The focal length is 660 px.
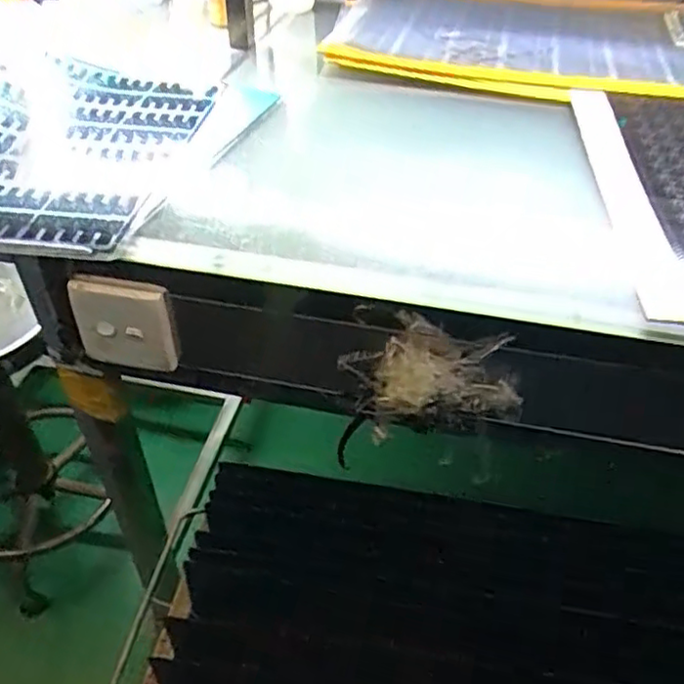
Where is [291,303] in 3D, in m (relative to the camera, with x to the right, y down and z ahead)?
(-0.042, -0.032, 0.553)

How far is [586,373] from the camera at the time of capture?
0.53m

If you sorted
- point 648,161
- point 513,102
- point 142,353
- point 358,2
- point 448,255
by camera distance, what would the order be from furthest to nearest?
point 358,2 → point 448,255 → point 513,102 → point 648,161 → point 142,353

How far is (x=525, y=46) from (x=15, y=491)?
1.19 meters

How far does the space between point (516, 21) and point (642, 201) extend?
390 millimetres

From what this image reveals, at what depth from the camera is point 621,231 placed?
0.84 m

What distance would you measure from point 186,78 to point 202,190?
208 millimetres

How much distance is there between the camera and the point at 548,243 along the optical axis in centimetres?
93.3

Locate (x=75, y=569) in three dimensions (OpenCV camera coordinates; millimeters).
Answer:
(-512, 437, 1263)

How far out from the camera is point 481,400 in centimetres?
56.1

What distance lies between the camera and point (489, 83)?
0.86m

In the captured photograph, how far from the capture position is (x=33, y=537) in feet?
4.09

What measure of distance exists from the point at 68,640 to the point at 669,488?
44.17 inches

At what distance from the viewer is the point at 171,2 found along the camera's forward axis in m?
1.20

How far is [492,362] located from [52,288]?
40.5cm

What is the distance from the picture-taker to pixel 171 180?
52.14 inches

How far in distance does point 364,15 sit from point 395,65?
15.71 inches

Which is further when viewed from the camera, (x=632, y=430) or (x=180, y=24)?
(x=180, y=24)

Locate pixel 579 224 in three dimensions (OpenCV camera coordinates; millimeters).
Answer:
(311, -154, 860)

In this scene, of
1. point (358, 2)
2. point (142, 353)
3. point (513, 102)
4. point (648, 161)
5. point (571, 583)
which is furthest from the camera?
point (358, 2)

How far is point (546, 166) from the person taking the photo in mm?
820

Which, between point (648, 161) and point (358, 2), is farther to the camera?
point (358, 2)

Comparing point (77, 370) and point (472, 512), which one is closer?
point (472, 512)
